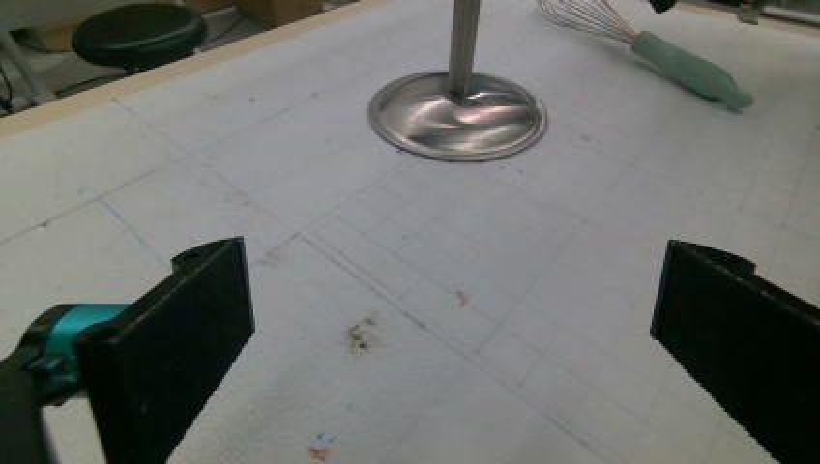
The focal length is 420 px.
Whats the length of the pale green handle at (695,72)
That's around 0.125 m.
